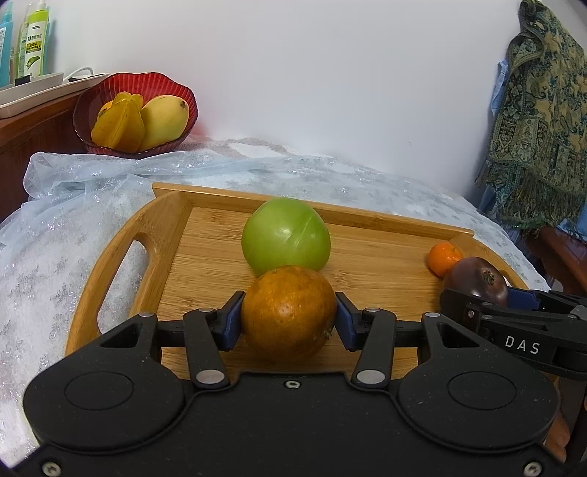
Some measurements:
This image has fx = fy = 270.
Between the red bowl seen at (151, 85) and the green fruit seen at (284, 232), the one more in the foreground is the green fruit.
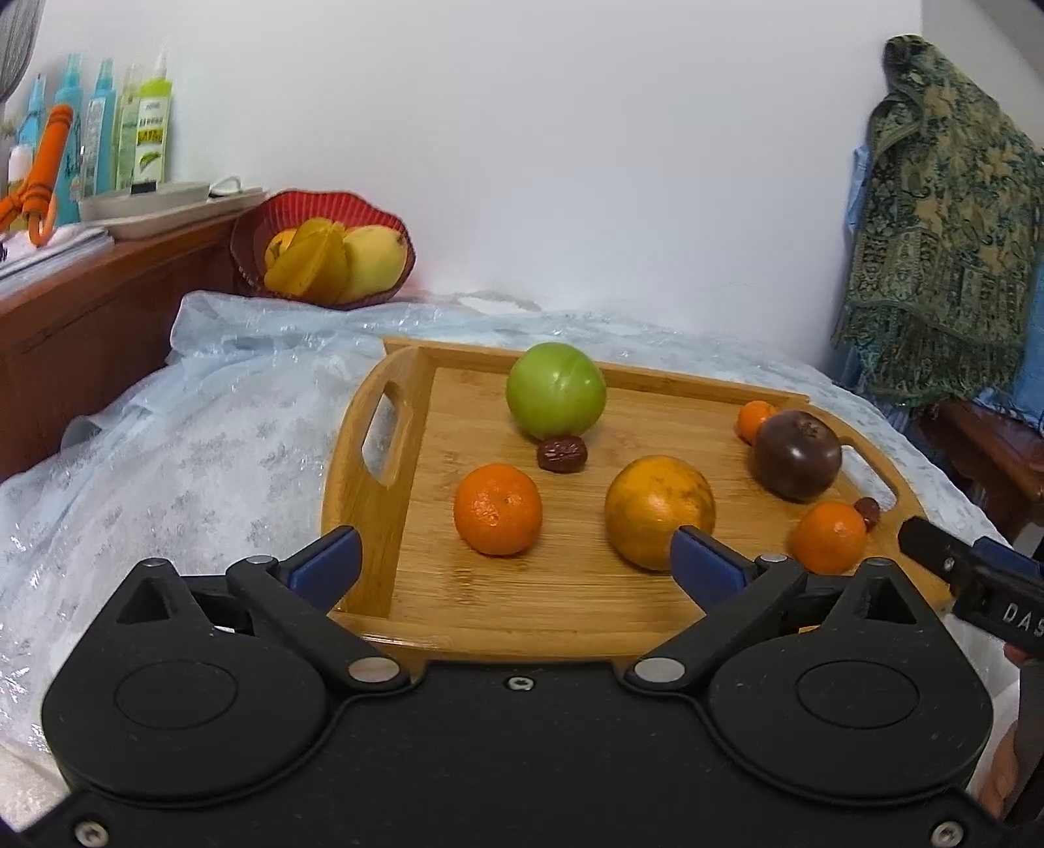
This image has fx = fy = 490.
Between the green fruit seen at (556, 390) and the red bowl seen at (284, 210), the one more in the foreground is the green fruit.
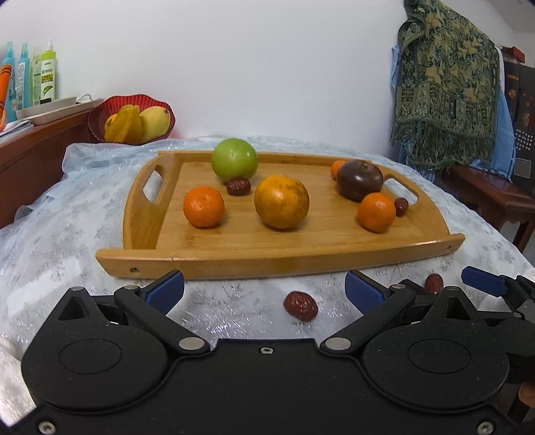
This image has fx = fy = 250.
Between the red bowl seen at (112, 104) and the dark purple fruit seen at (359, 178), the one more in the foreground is the dark purple fruit.
